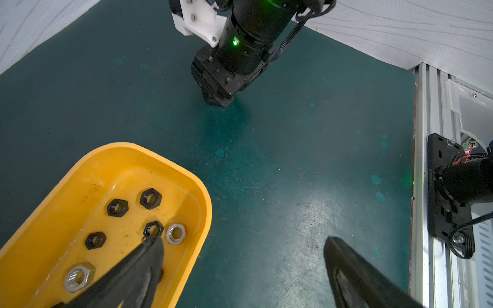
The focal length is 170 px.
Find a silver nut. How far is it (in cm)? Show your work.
Location: (175, 239)
Endpoints: (166, 236), (185, 232)
Span in pixels = sqrt((185 - 166)^2 + (236 - 232)^2) = 19 px
True span ≈ 2.4 cm
Distance = focal length * true span / span in pixels = 170 * 2.4 / 19 = 21.5 cm
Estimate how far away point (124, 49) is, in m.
0.327
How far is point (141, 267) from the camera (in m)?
0.076
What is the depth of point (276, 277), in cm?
23.3
